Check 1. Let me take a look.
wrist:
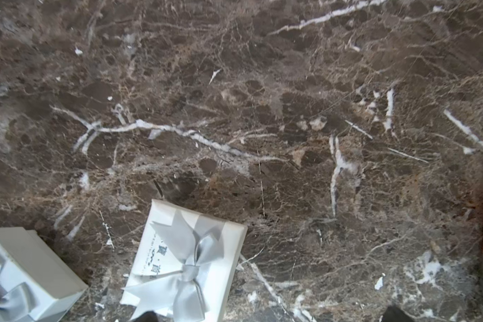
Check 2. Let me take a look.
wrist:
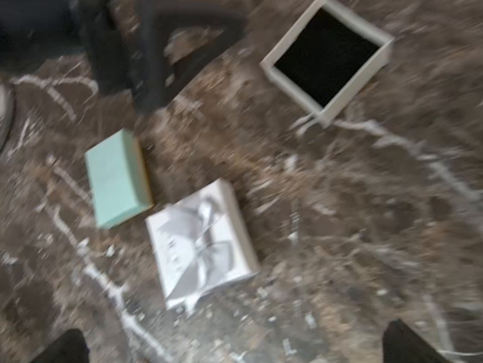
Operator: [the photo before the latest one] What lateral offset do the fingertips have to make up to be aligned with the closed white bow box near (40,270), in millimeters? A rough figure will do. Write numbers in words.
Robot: Left: one hundred seventy-eight millimetres
